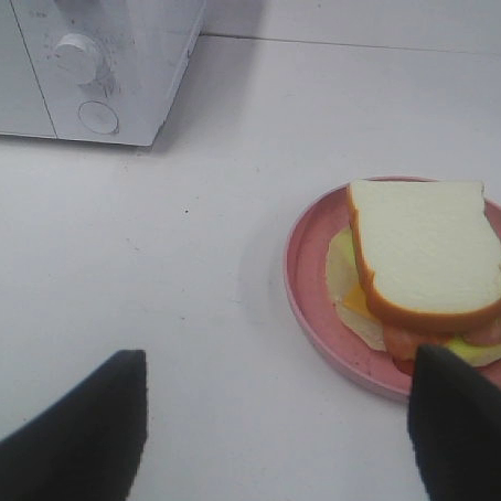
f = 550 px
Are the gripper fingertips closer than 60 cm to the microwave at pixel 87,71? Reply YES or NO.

YES

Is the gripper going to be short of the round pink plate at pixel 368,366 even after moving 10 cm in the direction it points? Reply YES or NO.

YES

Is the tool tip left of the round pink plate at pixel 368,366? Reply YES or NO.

YES

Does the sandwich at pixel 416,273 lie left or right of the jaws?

right

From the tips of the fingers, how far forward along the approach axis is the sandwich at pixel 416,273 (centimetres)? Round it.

25

